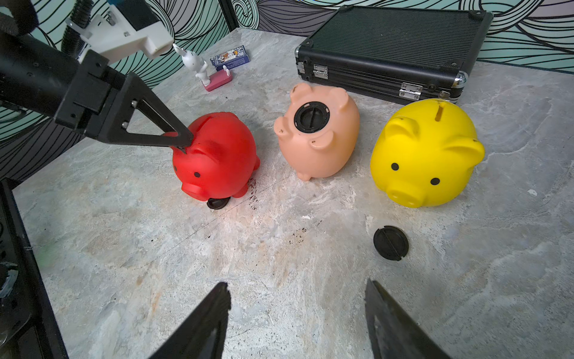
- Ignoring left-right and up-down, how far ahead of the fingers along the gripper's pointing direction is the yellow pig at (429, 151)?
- Roughly 11.8 cm
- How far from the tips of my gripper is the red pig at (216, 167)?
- Roughly 19.6 cm
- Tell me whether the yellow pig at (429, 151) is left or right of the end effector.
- Right
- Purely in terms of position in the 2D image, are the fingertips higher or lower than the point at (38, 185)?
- Lower
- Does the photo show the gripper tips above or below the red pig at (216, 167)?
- Below
